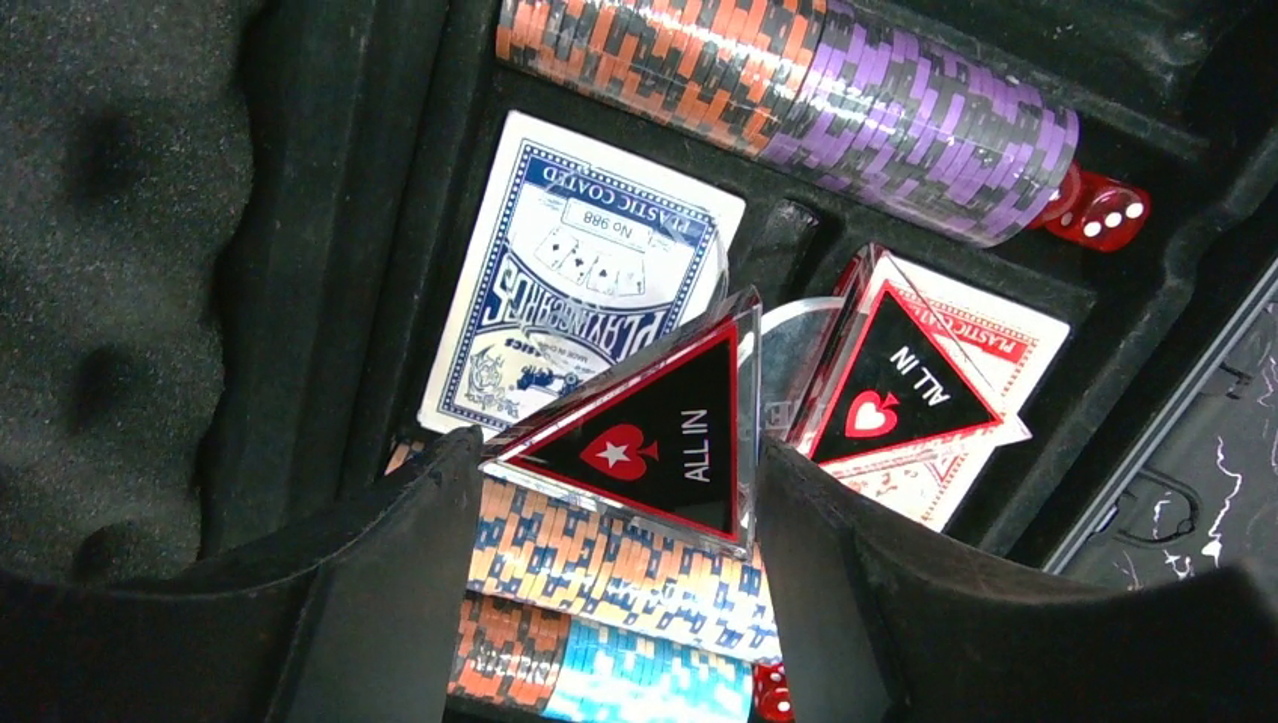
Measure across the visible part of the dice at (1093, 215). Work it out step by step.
Real size ≈ 1.8 cm
Opposite edges: (1083, 244), (1107, 178)
Size in pixels = √((1107 − 1083)² + (244 − 178)²) = 70 px
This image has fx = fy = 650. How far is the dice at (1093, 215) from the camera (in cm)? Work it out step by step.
Depth = focal length × real size ÷ size in pixels = 650 × 1.8 ÷ 70 = 16.7 cm
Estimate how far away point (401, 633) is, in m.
0.093
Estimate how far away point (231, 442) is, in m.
0.158
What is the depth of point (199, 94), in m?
0.124
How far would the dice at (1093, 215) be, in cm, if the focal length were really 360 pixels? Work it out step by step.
Depth = focal length × real size ÷ size in pixels = 360 × 1.8 ÷ 70 = 9.3 cm
